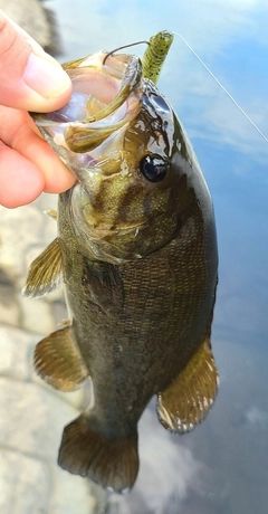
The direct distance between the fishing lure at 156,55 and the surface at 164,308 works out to 104 mm.
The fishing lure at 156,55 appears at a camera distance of 295 mm.
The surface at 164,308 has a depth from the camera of 315 mm.
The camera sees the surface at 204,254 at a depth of 302 mm.
